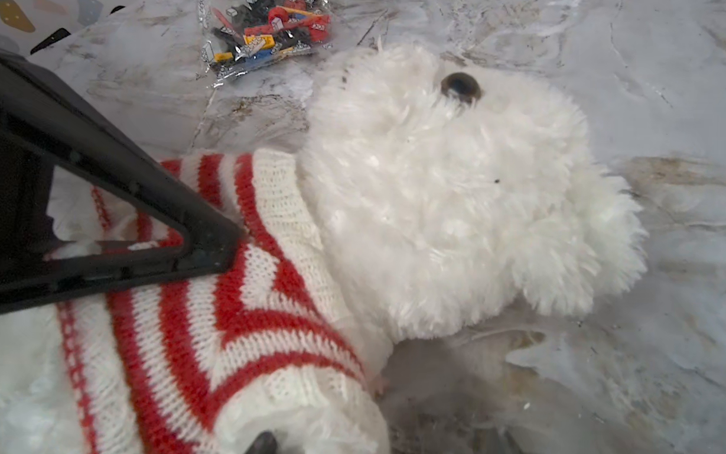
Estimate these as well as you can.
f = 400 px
By my estimate, the red-and-white striped sweater at (218, 326) is 12.4 cm from the camera.
Depth comparison of the point at (441, 266) and the point at (400, 39): the farther is the point at (400, 39).
Straight-line distance, the red-and-white striped sweater at (218, 326) to the point at (491, 135): 10.4 cm.
As the crow flies, the point at (50, 178) to the point at (45, 327) is 4.4 cm.
